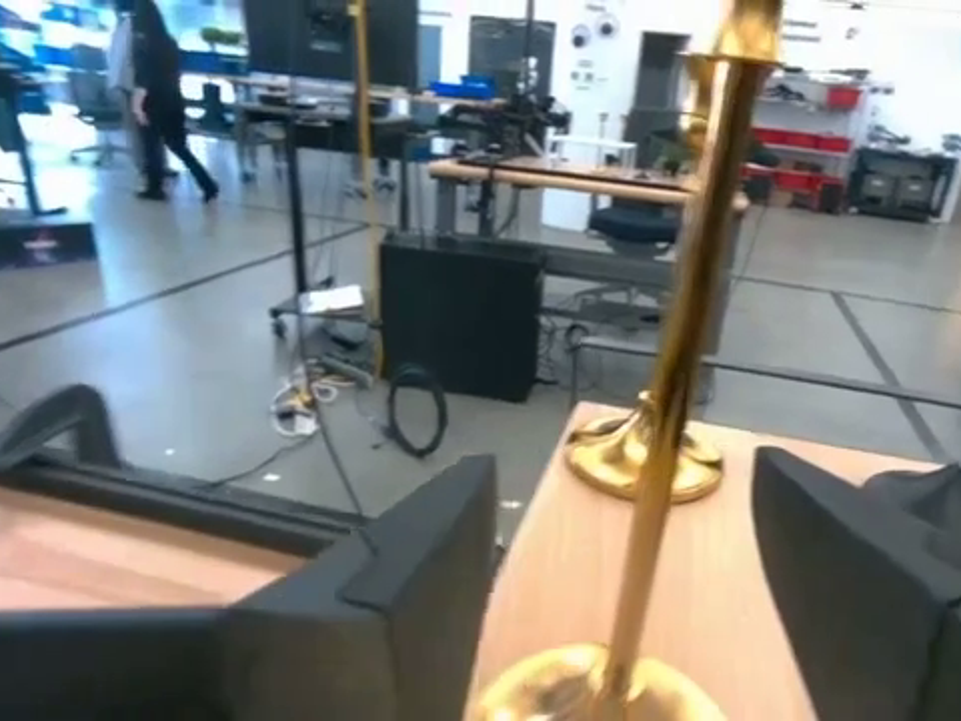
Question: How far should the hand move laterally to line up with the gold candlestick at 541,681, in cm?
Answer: 1.7 cm left

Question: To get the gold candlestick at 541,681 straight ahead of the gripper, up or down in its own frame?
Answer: down

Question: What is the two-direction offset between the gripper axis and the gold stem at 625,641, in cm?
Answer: 0.1 cm right, then 4.3 cm down

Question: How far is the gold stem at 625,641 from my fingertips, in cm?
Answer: about 4.4 cm

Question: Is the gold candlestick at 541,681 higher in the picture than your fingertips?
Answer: no

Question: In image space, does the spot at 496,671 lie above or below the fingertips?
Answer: below

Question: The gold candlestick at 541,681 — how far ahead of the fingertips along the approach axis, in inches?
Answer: about 1.1 in

